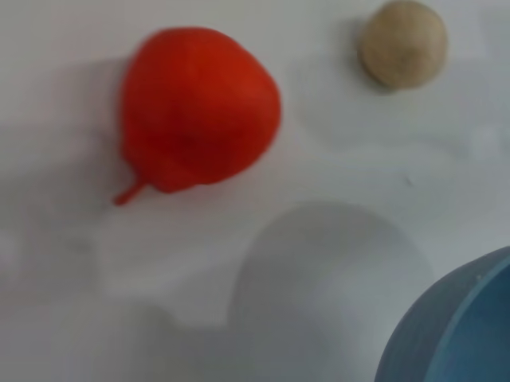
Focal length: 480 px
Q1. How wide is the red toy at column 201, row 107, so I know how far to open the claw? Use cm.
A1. It measures about 7.9 cm.

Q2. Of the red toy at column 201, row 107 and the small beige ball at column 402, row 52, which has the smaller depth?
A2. The red toy, by the look of it.

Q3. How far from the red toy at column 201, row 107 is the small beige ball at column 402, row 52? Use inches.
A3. The distance is about 6.5 in.

